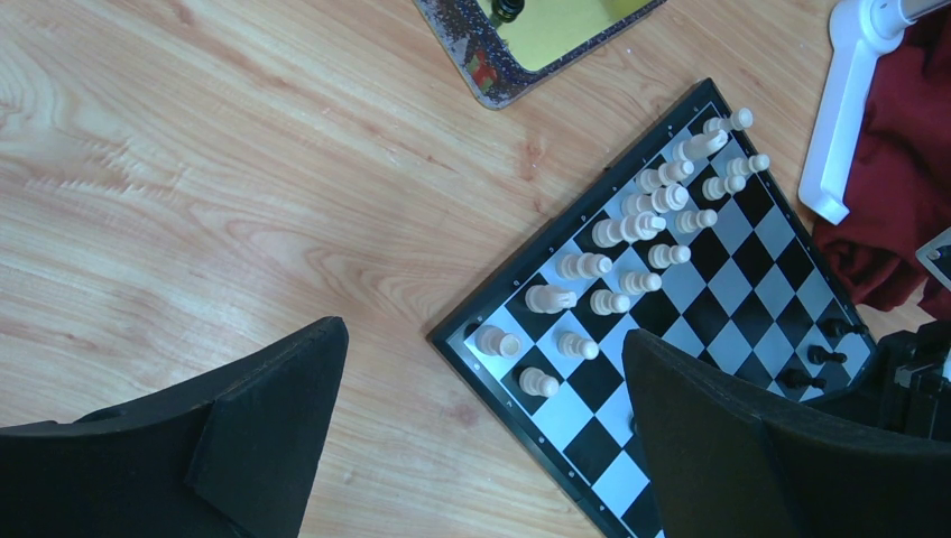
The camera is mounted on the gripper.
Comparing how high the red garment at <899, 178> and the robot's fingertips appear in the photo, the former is higher.
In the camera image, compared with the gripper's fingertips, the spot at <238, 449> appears lower.
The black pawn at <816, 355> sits 345 millimetres from the gripper's fingertips.
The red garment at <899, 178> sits 410 millimetres from the gripper's fingertips.
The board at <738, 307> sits 277 millimetres from the gripper's fingertips.
